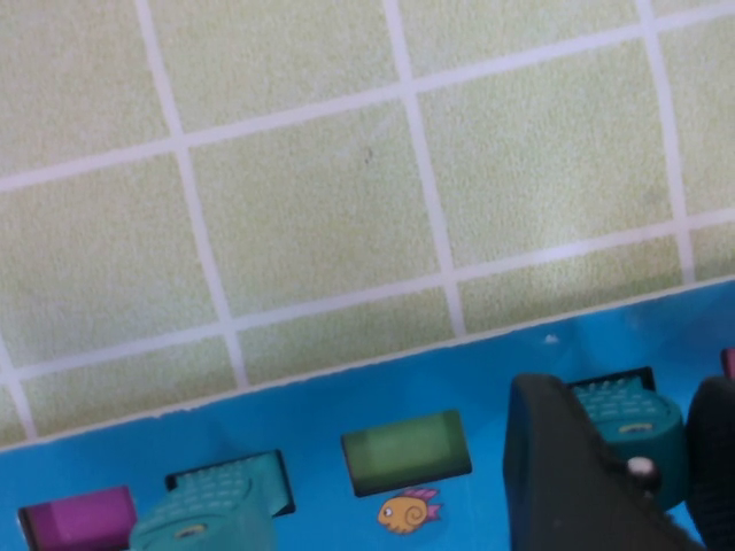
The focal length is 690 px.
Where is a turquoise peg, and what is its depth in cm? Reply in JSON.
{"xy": [207, 510], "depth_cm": 12.1}
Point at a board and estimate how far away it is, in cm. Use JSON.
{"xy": [345, 396], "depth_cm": 13.9}
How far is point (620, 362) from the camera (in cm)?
13.5
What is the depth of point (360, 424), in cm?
13.9
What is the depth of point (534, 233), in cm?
13.8
